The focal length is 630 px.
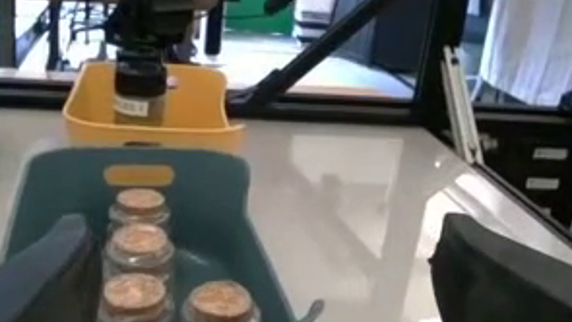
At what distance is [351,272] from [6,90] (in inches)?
16.63

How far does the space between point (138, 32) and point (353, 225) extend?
24.6 centimetres

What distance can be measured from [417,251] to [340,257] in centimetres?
6.6

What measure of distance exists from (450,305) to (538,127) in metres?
0.790

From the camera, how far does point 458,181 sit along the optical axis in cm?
64.3

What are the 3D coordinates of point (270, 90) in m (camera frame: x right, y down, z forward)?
(-0.020, -0.083, 0.735)

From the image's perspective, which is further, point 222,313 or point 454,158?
point 454,158

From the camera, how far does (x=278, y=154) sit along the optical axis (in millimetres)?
646

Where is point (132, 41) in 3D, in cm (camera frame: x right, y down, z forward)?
(-13.3, -10.3, 52.9)

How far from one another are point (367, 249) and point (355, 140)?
0.731ft

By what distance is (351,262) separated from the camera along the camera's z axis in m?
0.485

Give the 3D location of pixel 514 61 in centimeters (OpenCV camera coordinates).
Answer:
(101.6, -45.3, 295.1)

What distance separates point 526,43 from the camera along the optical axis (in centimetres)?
288.9

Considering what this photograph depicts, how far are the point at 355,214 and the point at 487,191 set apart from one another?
0.517ft

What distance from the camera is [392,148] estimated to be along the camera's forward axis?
0.702 meters

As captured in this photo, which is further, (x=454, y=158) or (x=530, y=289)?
(x=454, y=158)

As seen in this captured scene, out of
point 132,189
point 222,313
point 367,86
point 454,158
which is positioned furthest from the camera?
point 367,86

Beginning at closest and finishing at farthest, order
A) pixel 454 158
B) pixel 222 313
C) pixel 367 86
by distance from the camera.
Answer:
pixel 222 313
pixel 454 158
pixel 367 86

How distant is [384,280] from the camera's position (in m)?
0.471

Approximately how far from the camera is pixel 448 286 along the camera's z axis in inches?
4.07

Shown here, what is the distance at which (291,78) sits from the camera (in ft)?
2.418

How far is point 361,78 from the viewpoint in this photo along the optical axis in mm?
832
